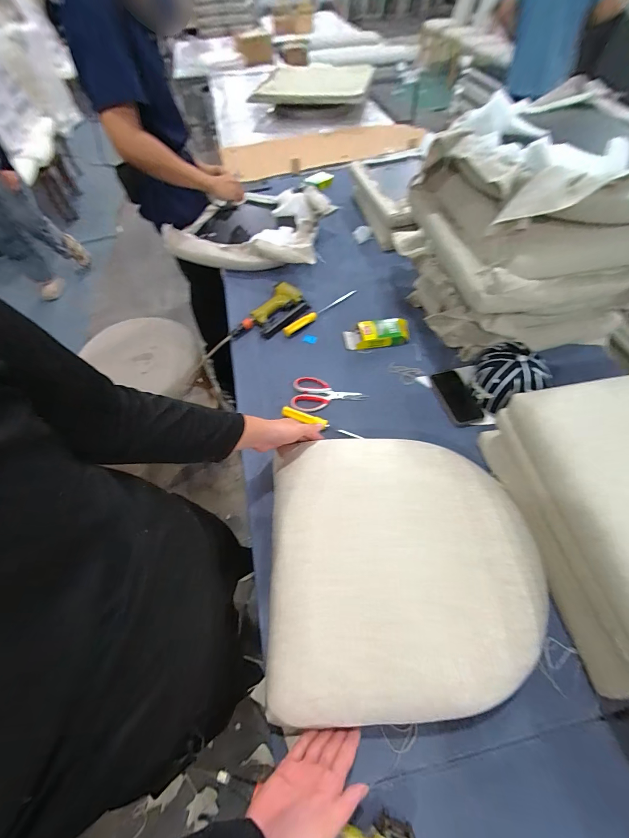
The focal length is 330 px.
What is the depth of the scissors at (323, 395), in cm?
84.3
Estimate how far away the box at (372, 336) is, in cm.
94.8
